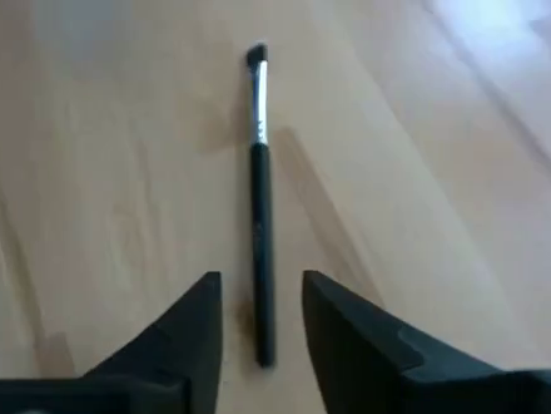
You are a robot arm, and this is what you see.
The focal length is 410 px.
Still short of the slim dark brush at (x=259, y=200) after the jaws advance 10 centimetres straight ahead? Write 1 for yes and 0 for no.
0
